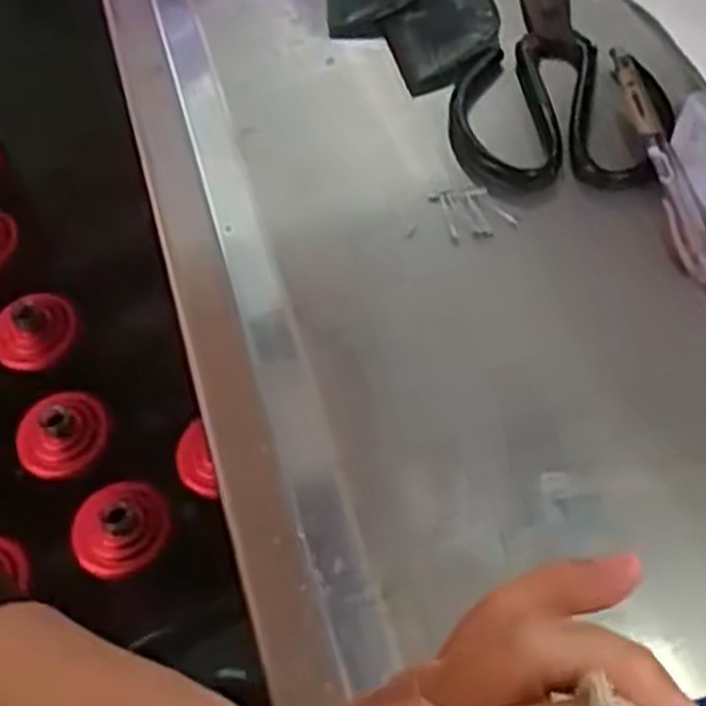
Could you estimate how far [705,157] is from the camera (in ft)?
1.354

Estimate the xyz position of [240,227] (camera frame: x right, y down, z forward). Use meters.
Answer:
(-0.049, -0.055, 0.431)

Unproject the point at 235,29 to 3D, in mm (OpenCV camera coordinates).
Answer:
(-60, -166, 503)

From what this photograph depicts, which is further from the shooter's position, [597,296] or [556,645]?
[597,296]

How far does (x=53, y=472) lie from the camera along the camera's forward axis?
84.4 centimetres

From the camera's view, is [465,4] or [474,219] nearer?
[474,219]

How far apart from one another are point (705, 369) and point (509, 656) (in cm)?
21.8

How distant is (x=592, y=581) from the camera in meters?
0.254

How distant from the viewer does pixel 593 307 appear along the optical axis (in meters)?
0.423

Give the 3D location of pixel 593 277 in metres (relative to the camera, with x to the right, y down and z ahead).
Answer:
(0.107, -0.034, 0.428)

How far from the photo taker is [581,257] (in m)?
0.432

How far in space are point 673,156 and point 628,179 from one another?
0.023 m

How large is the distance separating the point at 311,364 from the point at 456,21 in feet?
0.679

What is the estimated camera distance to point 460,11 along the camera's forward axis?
1.625 feet

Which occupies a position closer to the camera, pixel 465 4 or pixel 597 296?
pixel 597 296

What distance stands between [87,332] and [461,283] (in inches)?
29.24

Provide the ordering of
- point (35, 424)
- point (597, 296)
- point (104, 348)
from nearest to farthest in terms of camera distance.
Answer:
point (597, 296), point (35, 424), point (104, 348)

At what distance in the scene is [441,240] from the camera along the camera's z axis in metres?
0.434

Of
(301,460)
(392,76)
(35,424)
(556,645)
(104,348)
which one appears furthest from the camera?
(104,348)

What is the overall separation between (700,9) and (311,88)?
0.605 ft

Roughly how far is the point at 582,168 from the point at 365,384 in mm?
150

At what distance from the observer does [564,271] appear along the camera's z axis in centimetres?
43.1

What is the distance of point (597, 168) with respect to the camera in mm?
447
